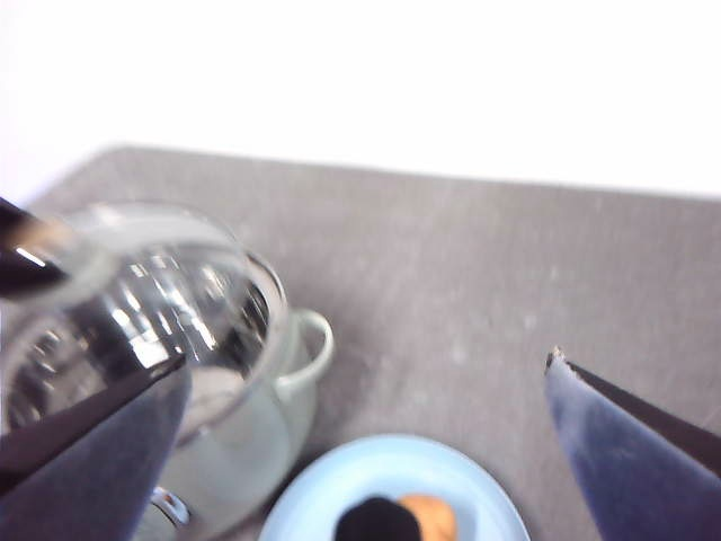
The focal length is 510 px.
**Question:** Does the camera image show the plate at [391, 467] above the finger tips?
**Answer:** No.

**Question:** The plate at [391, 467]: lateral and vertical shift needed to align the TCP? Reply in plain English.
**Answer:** That's 1.9 centimetres right and 23.7 centimetres down.

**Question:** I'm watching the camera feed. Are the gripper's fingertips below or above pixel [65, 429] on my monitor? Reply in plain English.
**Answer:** The gripper's fingertips appear above pixel [65, 429] in the image.

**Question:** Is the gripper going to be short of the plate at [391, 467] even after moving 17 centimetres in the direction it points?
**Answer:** Yes

